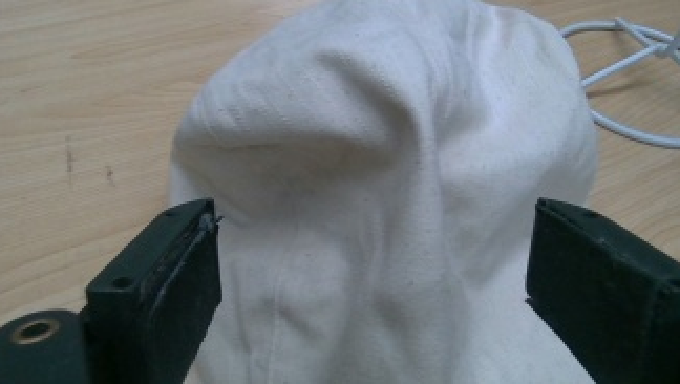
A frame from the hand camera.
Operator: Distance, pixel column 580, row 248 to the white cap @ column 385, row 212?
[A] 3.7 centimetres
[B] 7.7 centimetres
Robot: B
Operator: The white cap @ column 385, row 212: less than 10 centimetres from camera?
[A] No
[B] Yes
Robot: A
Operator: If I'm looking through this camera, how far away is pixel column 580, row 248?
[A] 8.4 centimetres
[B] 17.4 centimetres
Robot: A
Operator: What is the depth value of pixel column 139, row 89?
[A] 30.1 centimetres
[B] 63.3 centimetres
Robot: A
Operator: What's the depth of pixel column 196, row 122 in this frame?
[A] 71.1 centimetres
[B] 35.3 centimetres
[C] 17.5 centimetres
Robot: C
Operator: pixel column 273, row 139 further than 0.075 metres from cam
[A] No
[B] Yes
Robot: B
